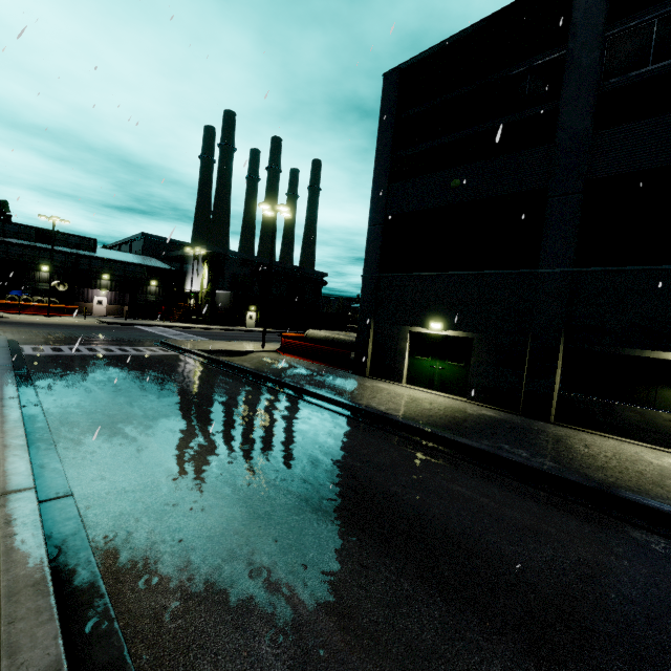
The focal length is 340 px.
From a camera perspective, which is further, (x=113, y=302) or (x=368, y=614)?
(x=113, y=302)

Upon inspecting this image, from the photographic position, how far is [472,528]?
16.1ft

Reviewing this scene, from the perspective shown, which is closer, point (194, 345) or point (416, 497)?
point (416, 497)

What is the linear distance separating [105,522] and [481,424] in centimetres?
1002

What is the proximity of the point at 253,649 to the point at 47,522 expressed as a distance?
3.03m

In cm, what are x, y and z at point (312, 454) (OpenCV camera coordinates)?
(-47, 248, 699)

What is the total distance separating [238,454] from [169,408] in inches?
141

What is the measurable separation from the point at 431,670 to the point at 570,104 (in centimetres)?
1506

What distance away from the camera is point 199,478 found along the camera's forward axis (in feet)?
18.2

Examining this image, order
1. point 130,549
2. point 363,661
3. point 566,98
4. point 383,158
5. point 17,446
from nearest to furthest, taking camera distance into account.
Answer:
point 363,661
point 130,549
point 17,446
point 566,98
point 383,158

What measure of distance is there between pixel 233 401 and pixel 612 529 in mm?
9193

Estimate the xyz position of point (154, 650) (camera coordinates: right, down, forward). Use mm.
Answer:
(-1479, 2577, 2744)

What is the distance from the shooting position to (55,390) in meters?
9.63

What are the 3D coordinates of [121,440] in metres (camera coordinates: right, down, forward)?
(-4.28, 2.10, 6.70)

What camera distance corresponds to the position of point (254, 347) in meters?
24.0

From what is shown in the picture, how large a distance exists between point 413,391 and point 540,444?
5485 millimetres

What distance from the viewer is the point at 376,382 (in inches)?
619

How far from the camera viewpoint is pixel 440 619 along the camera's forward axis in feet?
10.9

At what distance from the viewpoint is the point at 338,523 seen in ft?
15.4

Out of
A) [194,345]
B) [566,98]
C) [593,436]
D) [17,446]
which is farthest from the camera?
[194,345]

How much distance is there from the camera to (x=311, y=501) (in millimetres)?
5195

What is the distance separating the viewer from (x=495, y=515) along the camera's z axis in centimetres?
534
